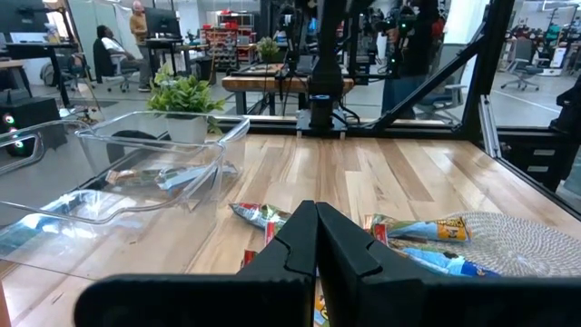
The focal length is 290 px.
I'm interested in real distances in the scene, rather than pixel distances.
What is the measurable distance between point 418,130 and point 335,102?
223 mm

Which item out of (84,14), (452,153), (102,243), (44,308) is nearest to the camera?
(44,308)

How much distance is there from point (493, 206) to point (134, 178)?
57.4cm

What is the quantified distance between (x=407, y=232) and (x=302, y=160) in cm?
29.5

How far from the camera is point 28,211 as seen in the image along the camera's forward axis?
39.2 centimetres

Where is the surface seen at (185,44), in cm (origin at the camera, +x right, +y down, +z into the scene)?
(-151.0, -170.6, 411.2)

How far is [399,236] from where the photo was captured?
14.10 inches

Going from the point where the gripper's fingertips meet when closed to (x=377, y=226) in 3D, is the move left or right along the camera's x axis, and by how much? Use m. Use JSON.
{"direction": "right", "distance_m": 0.093}

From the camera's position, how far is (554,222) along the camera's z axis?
1.322 ft

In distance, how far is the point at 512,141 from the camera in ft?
2.41

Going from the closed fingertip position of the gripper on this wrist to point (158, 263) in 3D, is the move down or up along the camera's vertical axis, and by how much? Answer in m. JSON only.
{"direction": "down", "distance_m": 0.091}

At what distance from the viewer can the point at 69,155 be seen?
50.1cm

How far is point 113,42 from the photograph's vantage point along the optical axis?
13.582ft

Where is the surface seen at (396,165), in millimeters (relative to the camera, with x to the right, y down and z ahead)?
(206, -1, 587)

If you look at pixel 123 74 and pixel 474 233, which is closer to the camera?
pixel 474 233

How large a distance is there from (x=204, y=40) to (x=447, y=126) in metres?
4.16

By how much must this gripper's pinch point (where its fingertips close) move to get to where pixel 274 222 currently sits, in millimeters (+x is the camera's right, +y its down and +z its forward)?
(-33, 52, 259)

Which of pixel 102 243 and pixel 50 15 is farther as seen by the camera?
pixel 50 15

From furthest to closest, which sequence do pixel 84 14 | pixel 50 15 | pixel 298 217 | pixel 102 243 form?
pixel 84 14 → pixel 50 15 → pixel 102 243 → pixel 298 217

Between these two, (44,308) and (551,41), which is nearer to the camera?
(44,308)

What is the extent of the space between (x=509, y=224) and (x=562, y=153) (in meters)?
0.55

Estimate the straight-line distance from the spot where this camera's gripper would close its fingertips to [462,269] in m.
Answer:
0.25

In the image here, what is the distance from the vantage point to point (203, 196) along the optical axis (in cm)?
42.5

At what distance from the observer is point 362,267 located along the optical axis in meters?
0.06

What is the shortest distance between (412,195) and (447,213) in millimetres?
63

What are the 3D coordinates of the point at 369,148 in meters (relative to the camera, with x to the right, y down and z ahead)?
(0.177, -0.041, 0.677)

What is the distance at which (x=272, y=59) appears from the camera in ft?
5.58
